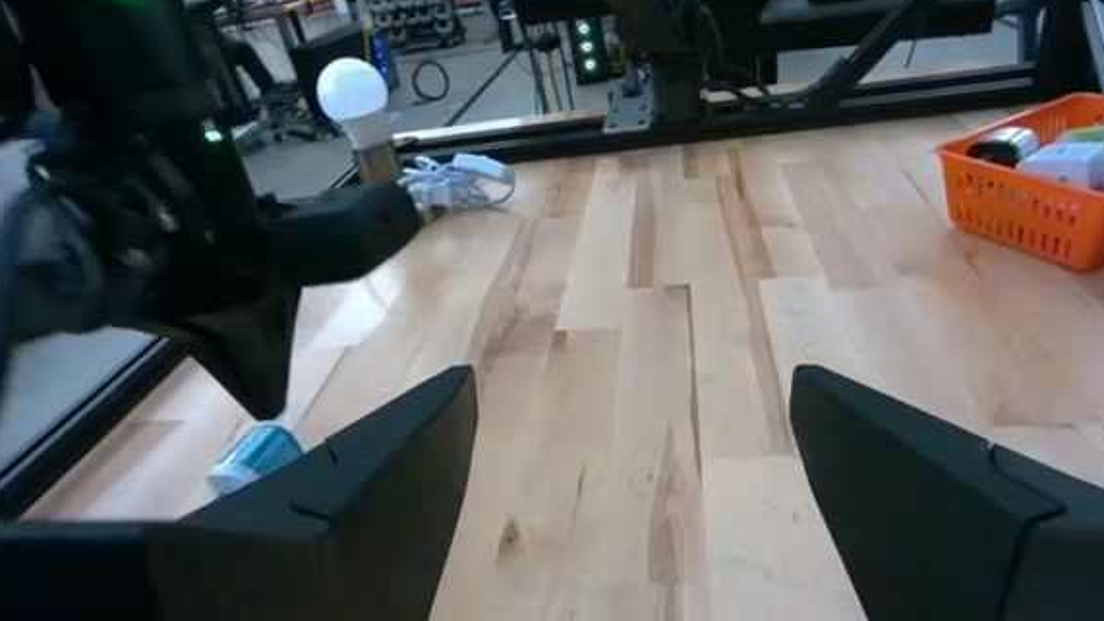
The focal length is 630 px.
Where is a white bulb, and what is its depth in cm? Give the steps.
Position in the image: (350, 91)
Edges: (352, 59), (352, 146)
Span in pixels = 146 - 59 = 87 px
Physical span ~ 7.4 cm
Depth = focal length * physical span / span in pixels = 630 * 7.4 / 87 = 53.6 cm
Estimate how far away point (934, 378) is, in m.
0.313
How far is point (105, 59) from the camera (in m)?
0.227
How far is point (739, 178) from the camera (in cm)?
55.6
